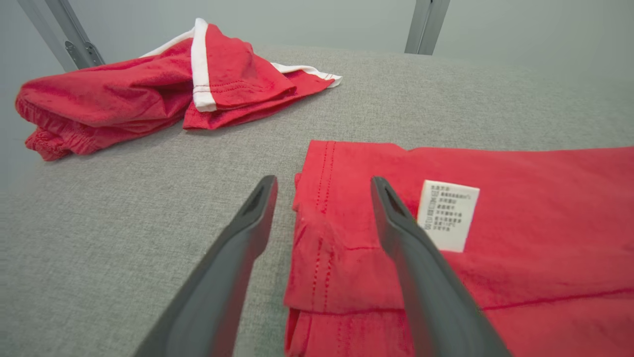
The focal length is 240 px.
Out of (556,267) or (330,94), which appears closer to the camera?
(556,267)

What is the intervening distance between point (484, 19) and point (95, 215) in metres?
0.760

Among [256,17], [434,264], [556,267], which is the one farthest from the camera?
[256,17]

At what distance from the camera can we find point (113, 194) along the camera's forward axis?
0.535ft

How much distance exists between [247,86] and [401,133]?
0.437ft

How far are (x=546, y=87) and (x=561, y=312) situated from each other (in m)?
0.274

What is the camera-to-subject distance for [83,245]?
14.0 centimetres

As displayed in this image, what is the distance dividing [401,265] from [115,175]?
20.5cm

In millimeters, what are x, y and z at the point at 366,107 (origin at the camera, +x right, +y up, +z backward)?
(46, 59, -225)

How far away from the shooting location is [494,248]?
118 millimetres

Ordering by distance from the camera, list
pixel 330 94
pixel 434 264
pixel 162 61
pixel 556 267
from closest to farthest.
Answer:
1. pixel 434 264
2. pixel 556 267
3. pixel 162 61
4. pixel 330 94

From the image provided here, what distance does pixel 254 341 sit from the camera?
110mm

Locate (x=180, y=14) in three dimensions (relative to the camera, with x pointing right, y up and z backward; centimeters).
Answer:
(-37.0, 42.4, -63.7)

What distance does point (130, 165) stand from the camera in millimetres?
181

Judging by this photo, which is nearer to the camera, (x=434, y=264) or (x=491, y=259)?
(x=434, y=264)

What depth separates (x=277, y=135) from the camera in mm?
198

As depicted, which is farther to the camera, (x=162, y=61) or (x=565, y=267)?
(x=162, y=61)

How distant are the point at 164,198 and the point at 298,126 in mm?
113

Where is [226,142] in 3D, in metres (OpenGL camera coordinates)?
(-0.073, 0.023, -0.195)

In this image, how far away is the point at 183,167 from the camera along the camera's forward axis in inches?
7.00

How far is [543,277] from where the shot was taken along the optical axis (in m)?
0.104

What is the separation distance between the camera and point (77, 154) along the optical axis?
0.605ft

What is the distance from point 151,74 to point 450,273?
0.215 metres
